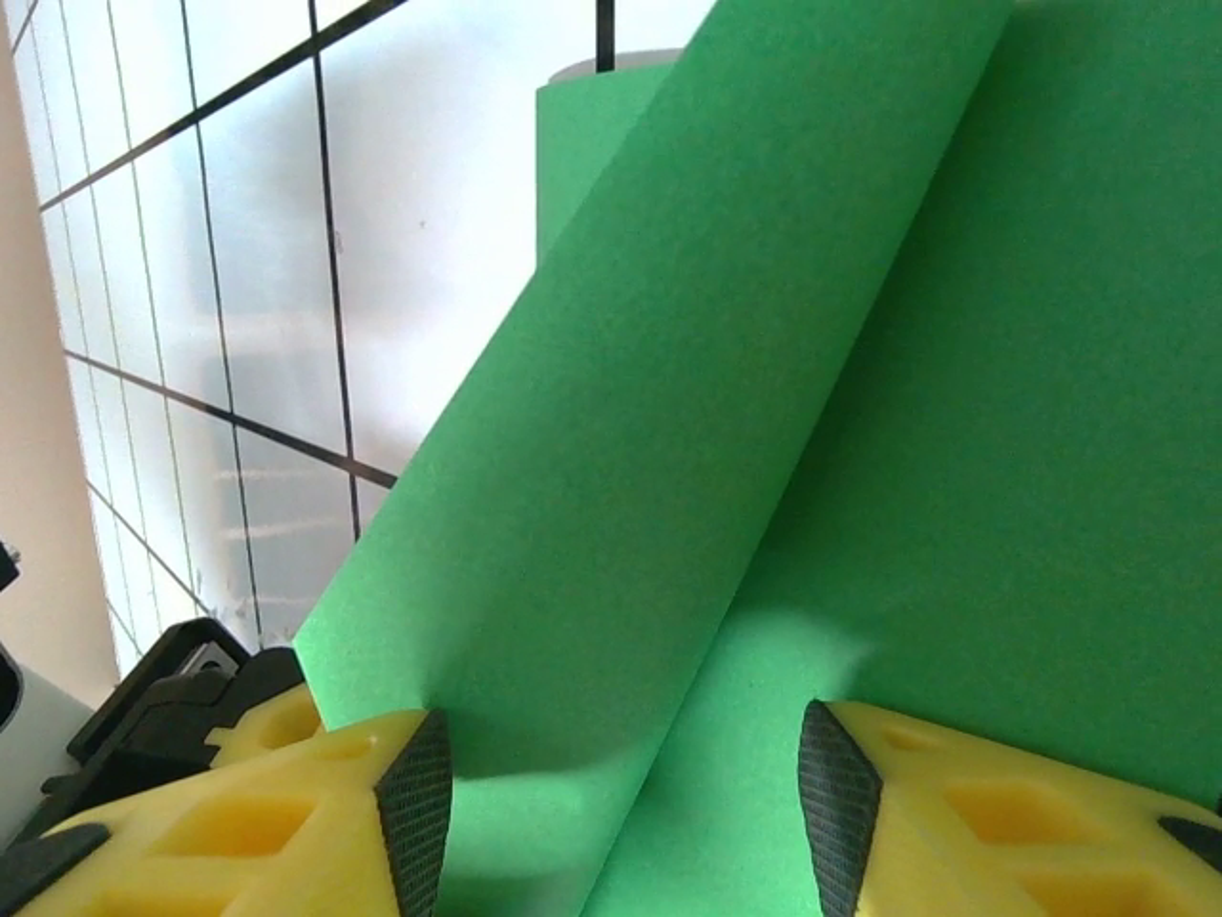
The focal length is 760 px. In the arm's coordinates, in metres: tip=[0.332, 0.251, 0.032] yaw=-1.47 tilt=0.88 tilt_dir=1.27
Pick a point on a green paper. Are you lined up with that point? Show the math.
Green paper: pixel (541, 583)
Spot straight below the gripper: (627, 745)
Error right in the picture ≈ 0.000 m
Error up in the picture ≈ 0.023 m
Picture right, in the arm's axes = (cos(yaw), sin(yaw)) = (cos(-1.47), sin(-1.47)) = (0.101, -0.995)
Picture up, in the arm's axes = (-sin(yaw), cos(yaw)) = (0.995, 0.101)
Move = error right * picture right + error up * picture up = 0.000 * (0.101, -0.995) + 0.023 * (0.995, 0.101) = (0.023, 0.002) m
New position = tip + move = (0.332, 0.251) + (0.023, 0.002) = (0.355, 0.253) m
Distance to move = sqrt(0.023^2 + 0.002^2) = 0.023 m
Lined up (within 0.02 m)? 0.023 >= 0.02, so no
